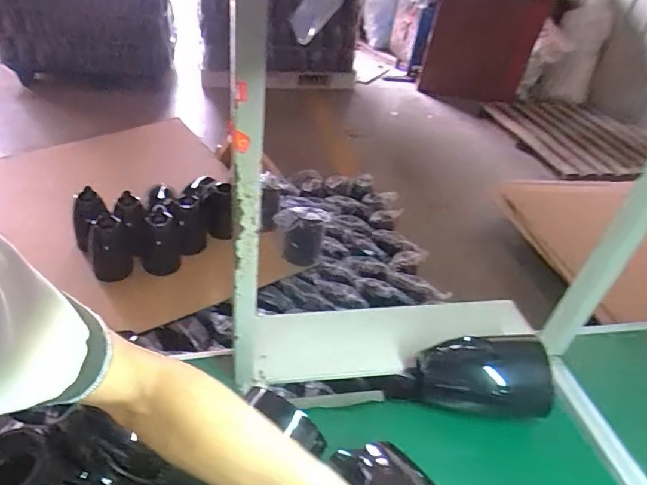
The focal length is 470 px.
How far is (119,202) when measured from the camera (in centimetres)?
146.5

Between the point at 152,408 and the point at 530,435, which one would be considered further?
the point at 530,435

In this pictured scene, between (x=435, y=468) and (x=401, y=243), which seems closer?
(x=435, y=468)

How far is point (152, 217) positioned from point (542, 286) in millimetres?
1638

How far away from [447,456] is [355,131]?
7.794 ft

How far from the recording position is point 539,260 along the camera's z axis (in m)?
2.174

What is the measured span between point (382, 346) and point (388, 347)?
1.2 centimetres

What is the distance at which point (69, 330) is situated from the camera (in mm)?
293

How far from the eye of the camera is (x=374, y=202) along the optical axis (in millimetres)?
1942

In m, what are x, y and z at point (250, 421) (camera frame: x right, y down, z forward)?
(-0.060, 0.147, 0.383)

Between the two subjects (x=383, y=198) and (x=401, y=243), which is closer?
(x=401, y=243)

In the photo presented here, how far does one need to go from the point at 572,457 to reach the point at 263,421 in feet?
1.777

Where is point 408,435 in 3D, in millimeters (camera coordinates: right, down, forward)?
(135, 309, 765)

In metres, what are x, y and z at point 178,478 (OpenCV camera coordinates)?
(-0.171, 0.278, 0.544)

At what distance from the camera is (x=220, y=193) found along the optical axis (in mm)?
1615

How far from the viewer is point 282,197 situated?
6.355ft

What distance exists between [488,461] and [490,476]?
0.069ft

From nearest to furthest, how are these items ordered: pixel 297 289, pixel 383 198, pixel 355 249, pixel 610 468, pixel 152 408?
pixel 152 408 → pixel 610 468 → pixel 297 289 → pixel 355 249 → pixel 383 198

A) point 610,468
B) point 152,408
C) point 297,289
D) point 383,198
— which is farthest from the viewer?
point 383,198

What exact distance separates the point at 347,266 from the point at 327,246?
0.368ft

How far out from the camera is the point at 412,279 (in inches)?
63.79

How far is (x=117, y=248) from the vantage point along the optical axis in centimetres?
139.4

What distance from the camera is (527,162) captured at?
2642 millimetres
